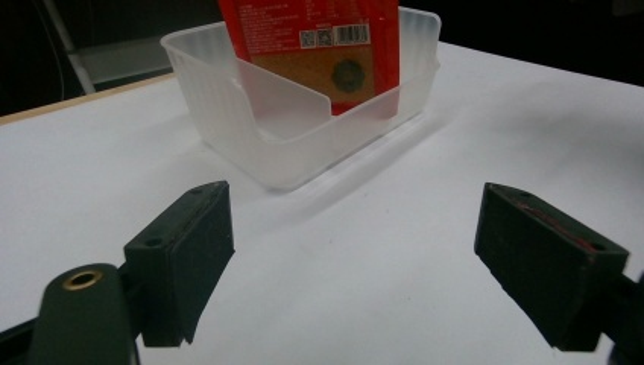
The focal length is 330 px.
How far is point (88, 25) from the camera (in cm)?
139.2
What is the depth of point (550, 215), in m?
0.076
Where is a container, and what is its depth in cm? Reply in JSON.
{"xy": [265, 122], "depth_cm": 31.8}
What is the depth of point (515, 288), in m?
0.082
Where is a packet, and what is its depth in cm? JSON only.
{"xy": [322, 41], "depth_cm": 29.0}
